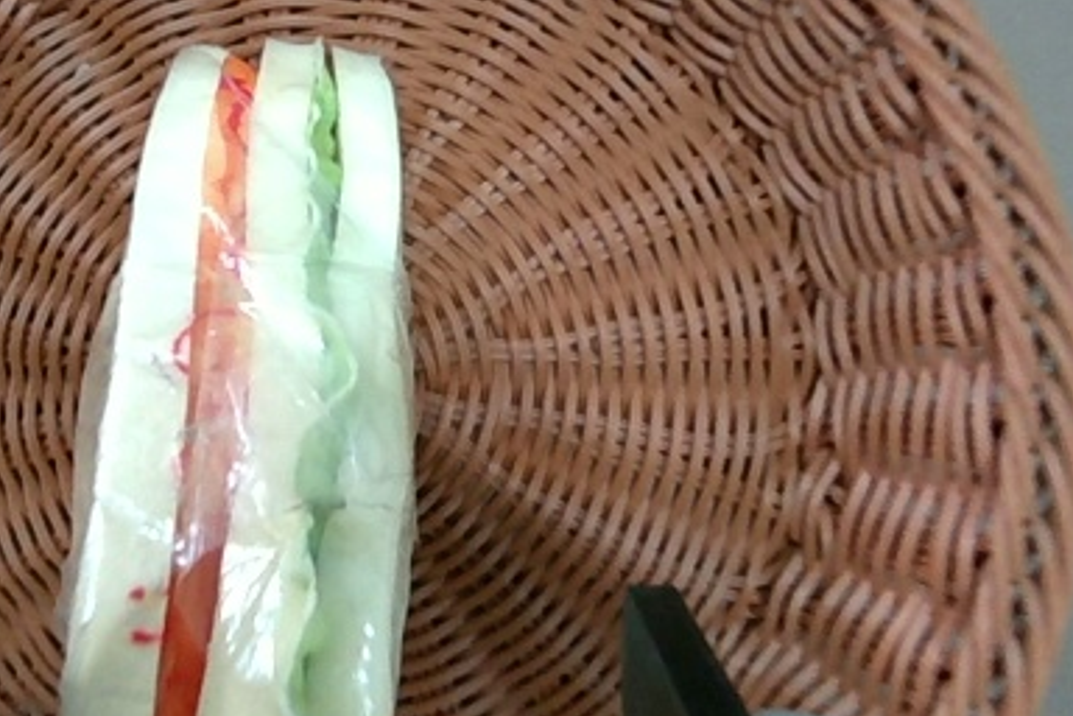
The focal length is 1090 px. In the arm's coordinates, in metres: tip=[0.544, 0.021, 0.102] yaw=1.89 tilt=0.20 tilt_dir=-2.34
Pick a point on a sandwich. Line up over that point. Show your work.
Sandwich: at (241, 446)
Spot straight below the gripper: (296, 556)
Offset right in the image ≈ -0.008 m
Offset up in the image ≈ 0.016 m
Image right, in the arm's axes = (cos(yaw), sin(yaw)) = (cos(1.89), sin(1.89)) = (-0.314, 0.949)
Image up, in the arm's axes = (-sin(yaw), cos(yaw)) = (-0.949, -0.314)
Move = offset right × image right + offset up × image up = -0.008 × (-0.314, 0.949) + 0.016 × (-0.949, -0.314) = (-0.013, -0.013) m
Target = tip + move = (0.544, 0.021) + (-0.013, -0.013) = (0.531, 0.008) m
Distance to move = √((-0.013)² + (-0.013)²) = 0.018 m
Lined up before the move (within 0.02 m)? 0.018 < 0.02, so yes
